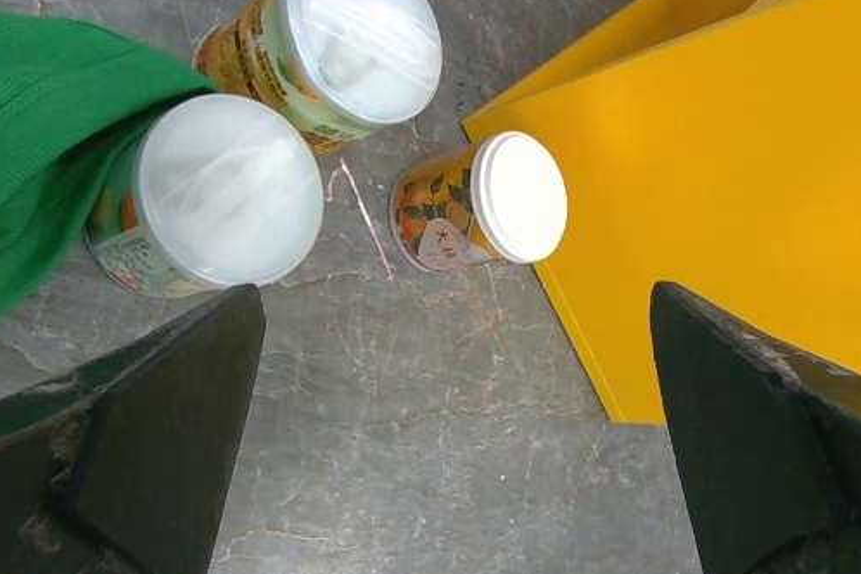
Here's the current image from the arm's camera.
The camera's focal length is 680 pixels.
[request] Suppose the image is mirrored across its horizontal midline. Is the green cloth located at (x=21, y=108) then left or right of centre?
[reply] left
[request] Should a rope on the white lid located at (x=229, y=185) be pulled rightwards to centre it in the frame?
[reply] yes
